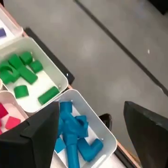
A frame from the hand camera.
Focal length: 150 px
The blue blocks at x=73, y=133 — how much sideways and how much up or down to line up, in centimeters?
1.8 centimetres left, 21.5 centimetres down

